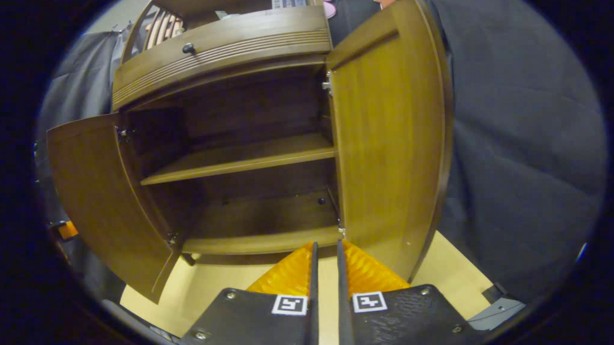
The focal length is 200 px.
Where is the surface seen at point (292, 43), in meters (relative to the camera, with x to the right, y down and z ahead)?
(-0.032, -0.270, 0.282)

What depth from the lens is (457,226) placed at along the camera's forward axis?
840 millimetres

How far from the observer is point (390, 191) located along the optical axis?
207 mm

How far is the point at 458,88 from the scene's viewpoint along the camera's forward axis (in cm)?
66.4

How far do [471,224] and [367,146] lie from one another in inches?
40.61

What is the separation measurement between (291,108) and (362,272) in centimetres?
63.9

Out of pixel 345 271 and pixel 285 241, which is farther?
pixel 285 241

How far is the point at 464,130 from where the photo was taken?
2.302ft

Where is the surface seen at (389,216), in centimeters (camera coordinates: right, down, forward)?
(10.2, 6.4, 21.8)

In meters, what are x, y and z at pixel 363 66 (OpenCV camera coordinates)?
(0.065, -0.143, 0.189)

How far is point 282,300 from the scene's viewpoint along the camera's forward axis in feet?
0.22

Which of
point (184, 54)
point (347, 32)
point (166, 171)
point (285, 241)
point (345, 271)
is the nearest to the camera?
point (345, 271)

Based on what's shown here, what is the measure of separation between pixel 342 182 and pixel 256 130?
1.329 feet

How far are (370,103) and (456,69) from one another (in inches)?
37.60

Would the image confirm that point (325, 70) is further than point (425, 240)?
Yes

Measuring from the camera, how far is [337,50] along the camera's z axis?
237 mm

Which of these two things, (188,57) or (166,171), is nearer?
(188,57)

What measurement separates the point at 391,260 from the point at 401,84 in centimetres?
24.8

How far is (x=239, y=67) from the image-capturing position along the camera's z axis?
29.6cm

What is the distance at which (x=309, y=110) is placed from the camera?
2.127 ft

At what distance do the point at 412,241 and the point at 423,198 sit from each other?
0.06 metres

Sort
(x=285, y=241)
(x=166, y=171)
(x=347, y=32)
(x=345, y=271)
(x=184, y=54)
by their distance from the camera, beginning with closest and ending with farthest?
(x=345, y=271), (x=184, y=54), (x=166, y=171), (x=285, y=241), (x=347, y=32)

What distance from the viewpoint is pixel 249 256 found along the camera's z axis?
611mm
